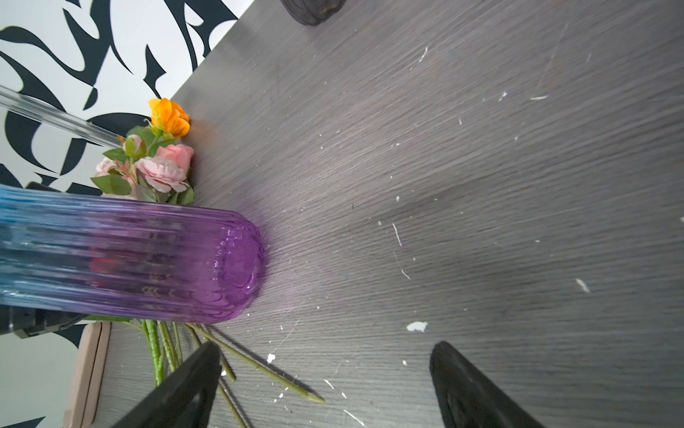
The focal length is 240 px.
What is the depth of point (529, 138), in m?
0.136
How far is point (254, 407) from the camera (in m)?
0.213
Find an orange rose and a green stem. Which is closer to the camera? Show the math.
Orange rose: pixel (169, 118), depth ≈ 43.2 cm
Green stem: pixel (262, 369), depth ≈ 21.7 cm
Depths: 21.7 < 43.2
Answer: green stem
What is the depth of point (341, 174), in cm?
21.4
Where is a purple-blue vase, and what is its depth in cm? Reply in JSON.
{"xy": [100, 256], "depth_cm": 17.5}
